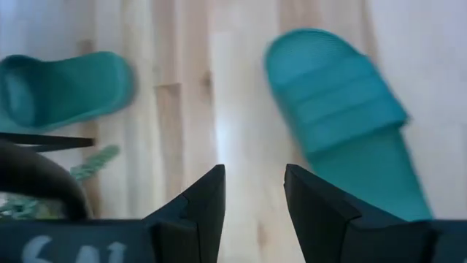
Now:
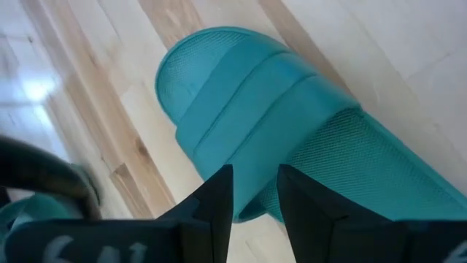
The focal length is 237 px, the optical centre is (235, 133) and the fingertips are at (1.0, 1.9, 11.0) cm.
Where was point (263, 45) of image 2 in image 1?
[367, 66]
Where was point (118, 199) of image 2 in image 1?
[151, 111]
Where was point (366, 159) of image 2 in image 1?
[382, 161]
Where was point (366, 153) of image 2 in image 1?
[385, 156]
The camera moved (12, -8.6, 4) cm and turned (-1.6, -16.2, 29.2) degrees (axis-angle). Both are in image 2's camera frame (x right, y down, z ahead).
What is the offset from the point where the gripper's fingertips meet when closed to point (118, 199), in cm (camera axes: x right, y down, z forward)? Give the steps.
Match in image 1: (151, 111)
Lens distortion: small
Corrected for the turn = (151, 111) rotated by (1.6, 16.2, -29.2) degrees = (217, 131)
Disparity in x = 217 - 118 = 99 px
Pixels from centre = 217 - 235 = -18 px
Depth = (focal length * move right - pixels from centre * move ahead) / disparity = (237 * 12 - (-18) * 4) / 99 = (2844 - (-72)) / 99 = 2916 / 99 = 29.5 cm
Right of the camera = (x - centre x) * depth / focal length = (118 - 235) * 29.5 / 237 = -14.6 cm
Down from the camera = (y - centre y) * depth / focal length = (199 - 133) * 29.5 / 237 = 8.2 cm
Offset = (right, down, depth) - fingertips = (-14.6, 8.2, 29.5) - (1.0, 1.9, 11.0) = (-15.6, 6.3, 18.5) cm
If I closed now, would that point be between the fingertips? no
